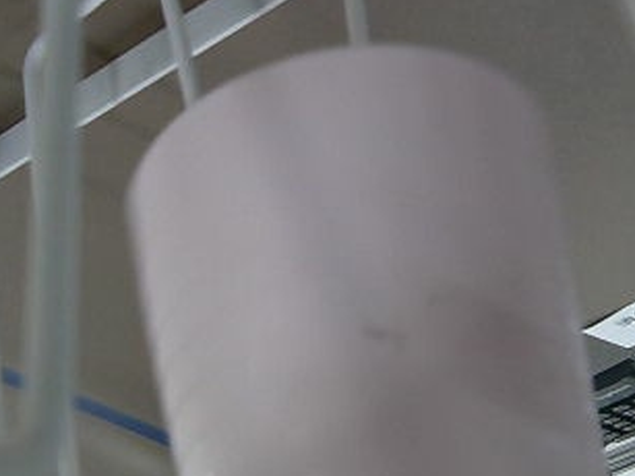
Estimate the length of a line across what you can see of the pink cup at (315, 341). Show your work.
True size ≈ 5.9 cm
Opposite edges: (158, 376), (570, 285)
Apparent size = √((570 − 158)² + (376 − 285)²) = 422 px
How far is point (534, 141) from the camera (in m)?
0.142
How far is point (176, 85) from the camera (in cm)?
25.9
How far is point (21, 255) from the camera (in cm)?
31.3
